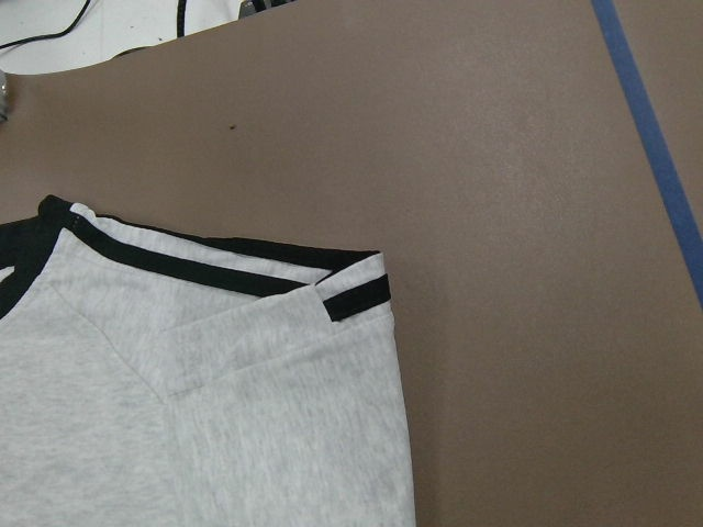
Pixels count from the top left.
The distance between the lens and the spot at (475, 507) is 217mm.
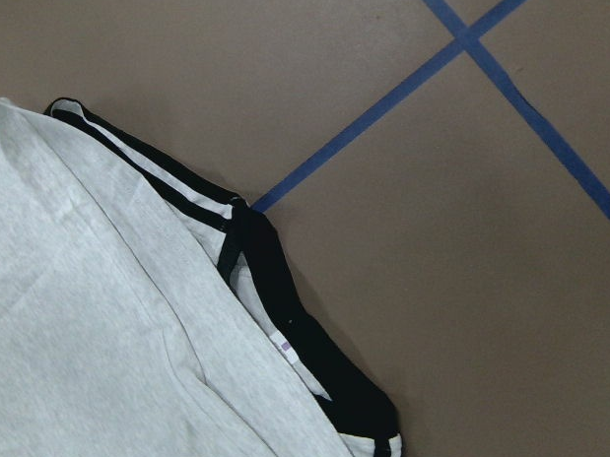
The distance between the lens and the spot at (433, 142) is 301mm.
